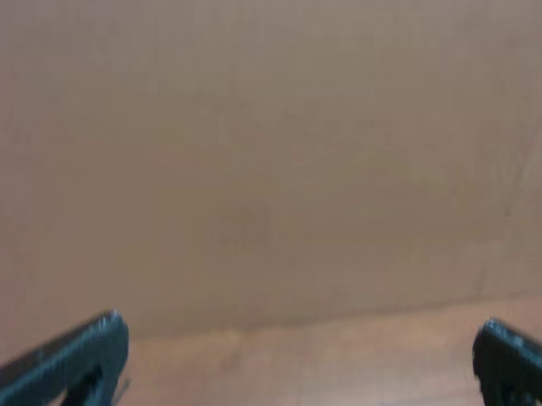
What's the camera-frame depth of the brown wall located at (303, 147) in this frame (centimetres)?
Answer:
44.5 cm
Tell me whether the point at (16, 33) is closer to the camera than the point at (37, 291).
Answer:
Yes
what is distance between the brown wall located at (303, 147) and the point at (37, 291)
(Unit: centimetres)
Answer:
43.1 cm
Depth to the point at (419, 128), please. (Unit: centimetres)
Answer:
44.0 cm
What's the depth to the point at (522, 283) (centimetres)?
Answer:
62.4 cm
